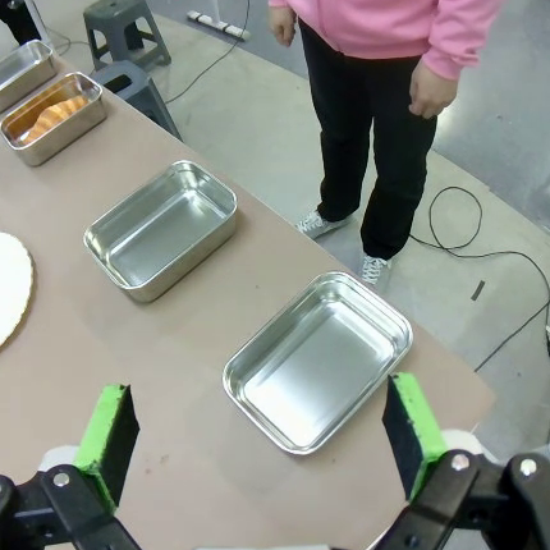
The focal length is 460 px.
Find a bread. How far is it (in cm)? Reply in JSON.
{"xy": [54, 114], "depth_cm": 76.1}
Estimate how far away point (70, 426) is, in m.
0.50
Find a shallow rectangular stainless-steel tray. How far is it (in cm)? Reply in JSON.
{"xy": [310, 369], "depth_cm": 50.7}
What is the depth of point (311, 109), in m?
2.04
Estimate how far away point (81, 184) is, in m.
0.70
